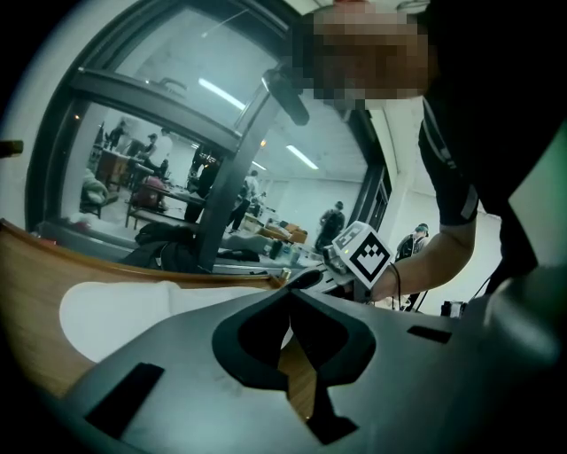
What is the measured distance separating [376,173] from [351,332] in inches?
85.29

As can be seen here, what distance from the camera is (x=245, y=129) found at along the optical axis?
0.47 metres

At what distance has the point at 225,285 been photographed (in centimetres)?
26.2

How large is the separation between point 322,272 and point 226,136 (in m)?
0.58

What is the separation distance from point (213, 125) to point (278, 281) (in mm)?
592

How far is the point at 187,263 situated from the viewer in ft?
1.41

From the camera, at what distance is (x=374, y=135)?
117.9 cm

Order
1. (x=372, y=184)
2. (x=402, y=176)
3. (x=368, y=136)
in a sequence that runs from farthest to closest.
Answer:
(x=402, y=176) → (x=372, y=184) → (x=368, y=136)

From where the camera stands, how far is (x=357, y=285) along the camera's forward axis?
0.16m

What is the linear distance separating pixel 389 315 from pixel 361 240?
11.8 cm

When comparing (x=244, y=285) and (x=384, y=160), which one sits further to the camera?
(x=384, y=160)

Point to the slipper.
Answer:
(133, 310)

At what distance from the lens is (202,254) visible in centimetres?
51.3

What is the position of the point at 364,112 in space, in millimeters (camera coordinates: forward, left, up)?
(966, -784, 1127)

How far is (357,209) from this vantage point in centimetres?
171.2

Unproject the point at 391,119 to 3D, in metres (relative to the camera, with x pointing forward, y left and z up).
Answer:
(1.187, -1.383, 1.397)

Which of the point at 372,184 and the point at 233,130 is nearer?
the point at 233,130

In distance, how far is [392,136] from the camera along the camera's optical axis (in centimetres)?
144.4
